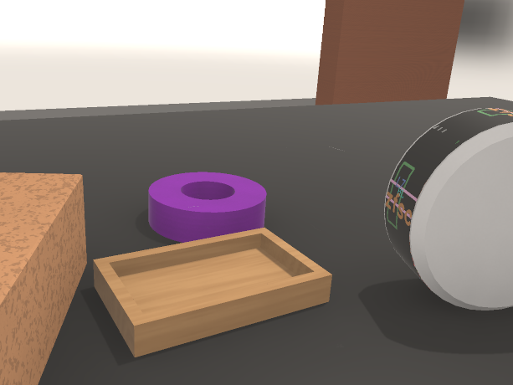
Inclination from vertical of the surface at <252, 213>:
0 degrees
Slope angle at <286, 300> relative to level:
90 degrees
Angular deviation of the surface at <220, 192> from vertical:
0 degrees
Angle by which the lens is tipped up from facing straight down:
70 degrees
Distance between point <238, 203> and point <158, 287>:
8 cm
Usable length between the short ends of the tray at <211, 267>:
8 cm
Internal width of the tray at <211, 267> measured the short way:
4 cm
